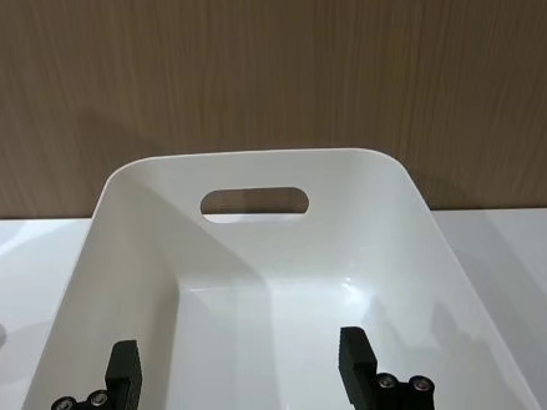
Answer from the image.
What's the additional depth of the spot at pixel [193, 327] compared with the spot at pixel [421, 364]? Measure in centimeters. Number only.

7.0

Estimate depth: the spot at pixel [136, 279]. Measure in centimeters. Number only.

34.2

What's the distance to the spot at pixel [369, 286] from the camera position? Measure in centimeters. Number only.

37.3

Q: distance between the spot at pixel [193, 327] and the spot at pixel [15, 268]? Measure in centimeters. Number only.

18.2

